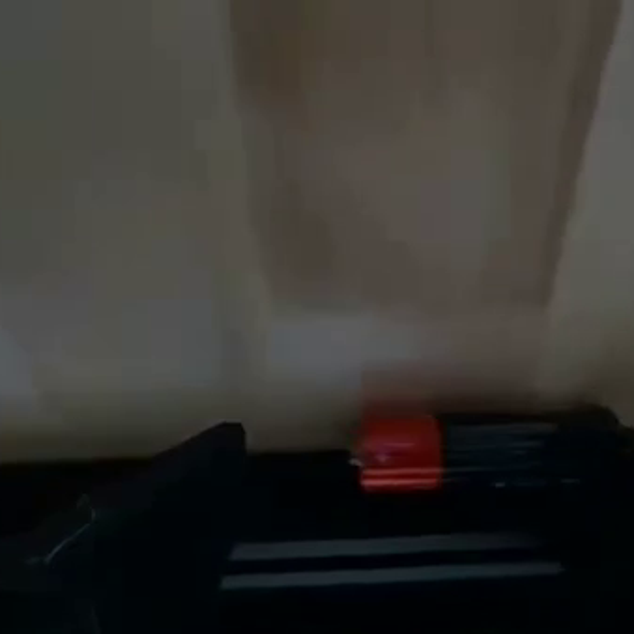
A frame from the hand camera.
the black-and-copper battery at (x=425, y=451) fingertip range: 0.003 meters.
